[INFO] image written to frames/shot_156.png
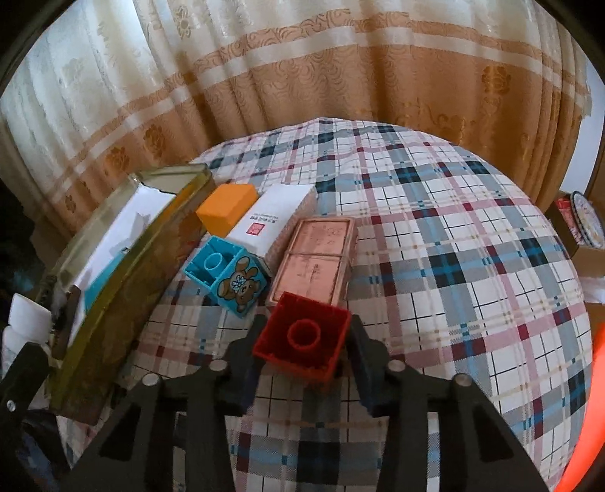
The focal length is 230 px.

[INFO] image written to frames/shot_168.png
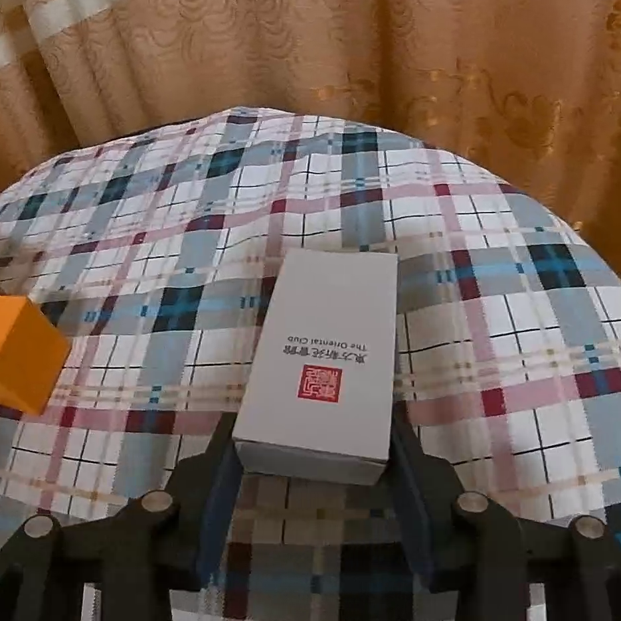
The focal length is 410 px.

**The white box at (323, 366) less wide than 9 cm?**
yes

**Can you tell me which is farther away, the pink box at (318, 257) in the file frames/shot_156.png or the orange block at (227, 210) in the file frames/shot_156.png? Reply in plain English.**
Of the pink box at (318, 257) in the file frames/shot_156.png and the orange block at (227, 210) in the file frames/shot_156.png, the camera is farther from the orange block.

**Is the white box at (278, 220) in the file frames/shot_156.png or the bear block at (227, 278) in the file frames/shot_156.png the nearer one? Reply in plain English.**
Comparing the white box at (278, 220) in the file frames/shot_156.png and the bear block at (227, 278) in the file frames/shot_156.png, the smaller distance from the camera belongs to the bear block.

